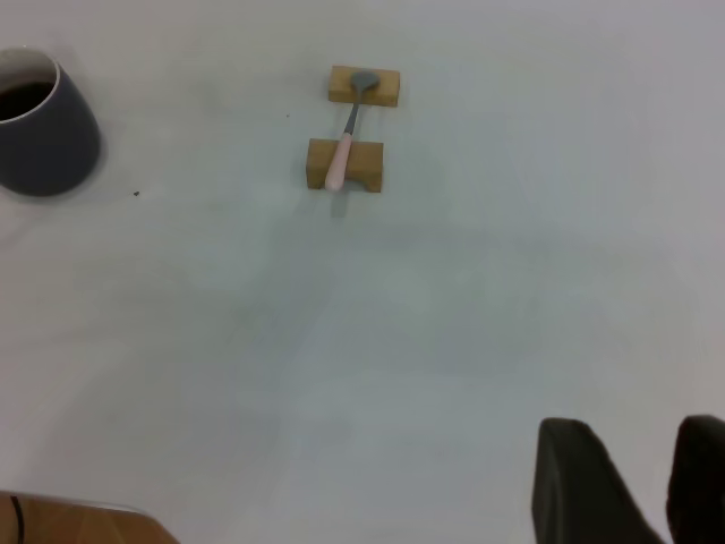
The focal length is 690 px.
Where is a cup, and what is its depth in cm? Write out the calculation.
Position in the image: (49, 127)
Opposite edges: (50, 57), (50, 195)
Span in the image = 195 - 57 = 138 px
Actual span ≈ 10.5 cm
Distance = focal length × actual span / span in the image = 690 × 10.5 / 138 = 52.5 cm
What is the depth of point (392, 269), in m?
0.521
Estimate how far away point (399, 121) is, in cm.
58.9
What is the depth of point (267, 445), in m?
0.457
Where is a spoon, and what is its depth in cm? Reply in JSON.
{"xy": [364, 79], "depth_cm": 59.2}
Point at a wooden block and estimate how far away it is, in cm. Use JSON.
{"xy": [341, 91], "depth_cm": 59.2}
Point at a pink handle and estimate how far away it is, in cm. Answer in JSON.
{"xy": [335, 175], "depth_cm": 51.7}
